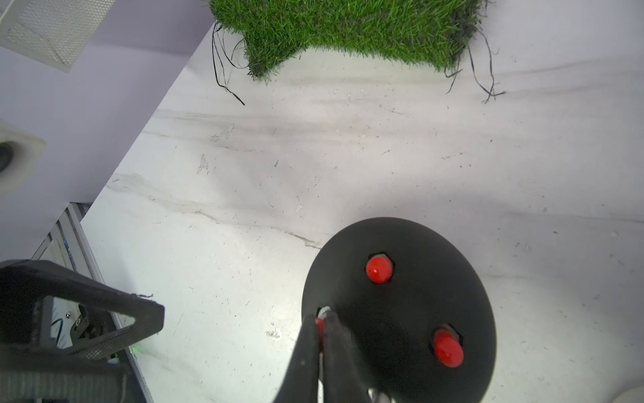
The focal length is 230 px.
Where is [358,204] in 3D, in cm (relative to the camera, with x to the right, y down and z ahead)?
(4.3, 0.8, 24.2)

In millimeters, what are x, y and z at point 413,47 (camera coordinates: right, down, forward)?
(95, -138, 226)

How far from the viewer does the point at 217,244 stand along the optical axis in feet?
0.973

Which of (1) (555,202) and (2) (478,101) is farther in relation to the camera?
(2) (478,101)

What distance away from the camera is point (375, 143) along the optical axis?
9.84 inches

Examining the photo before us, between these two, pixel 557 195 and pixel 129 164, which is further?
pixel 129 164

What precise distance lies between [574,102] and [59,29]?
0.492m

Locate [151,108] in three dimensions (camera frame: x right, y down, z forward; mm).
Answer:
(-329, -161, 447)

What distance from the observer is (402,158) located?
236 mm

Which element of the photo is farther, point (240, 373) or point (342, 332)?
point (240, 373)

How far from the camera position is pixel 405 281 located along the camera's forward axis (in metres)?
0.112

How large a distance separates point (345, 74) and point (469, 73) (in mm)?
134

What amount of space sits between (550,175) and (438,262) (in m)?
0.157

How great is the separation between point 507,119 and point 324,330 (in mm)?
243

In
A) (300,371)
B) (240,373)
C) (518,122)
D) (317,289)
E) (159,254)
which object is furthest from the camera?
(159,254)

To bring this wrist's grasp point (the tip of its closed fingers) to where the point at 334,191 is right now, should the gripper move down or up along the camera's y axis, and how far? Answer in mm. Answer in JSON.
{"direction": "up", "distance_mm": 56}

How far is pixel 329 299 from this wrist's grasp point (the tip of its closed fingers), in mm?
30

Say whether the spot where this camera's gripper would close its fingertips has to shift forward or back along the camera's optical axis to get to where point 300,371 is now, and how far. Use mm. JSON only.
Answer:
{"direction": "back", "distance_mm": 31}

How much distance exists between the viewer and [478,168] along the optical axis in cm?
21.0

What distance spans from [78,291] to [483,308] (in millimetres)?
226

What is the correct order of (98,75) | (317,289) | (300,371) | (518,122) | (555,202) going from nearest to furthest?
1. (300,371)
2. (317,289)
3. (555,202)
4. (518,122)
5. (98,75)

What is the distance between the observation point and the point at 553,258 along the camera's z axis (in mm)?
178

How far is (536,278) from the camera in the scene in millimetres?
179

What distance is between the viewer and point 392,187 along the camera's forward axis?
23.3 cm

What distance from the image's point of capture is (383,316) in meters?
0.108

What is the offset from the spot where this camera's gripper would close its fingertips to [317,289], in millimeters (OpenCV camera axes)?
(-1, 1, 39)

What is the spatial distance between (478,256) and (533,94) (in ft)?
0.483
